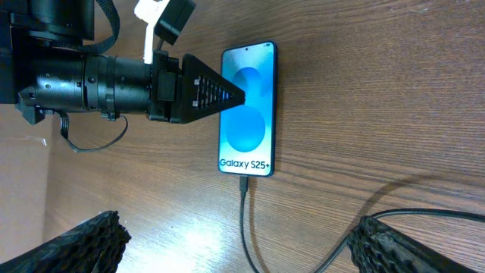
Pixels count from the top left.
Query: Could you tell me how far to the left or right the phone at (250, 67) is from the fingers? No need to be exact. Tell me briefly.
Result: Probably 1 centimeter right.
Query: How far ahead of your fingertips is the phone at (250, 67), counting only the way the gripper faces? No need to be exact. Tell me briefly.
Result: Roughly 24 centimeters.
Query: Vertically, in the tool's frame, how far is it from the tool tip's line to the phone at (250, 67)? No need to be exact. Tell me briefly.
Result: About 2 centimeters up.
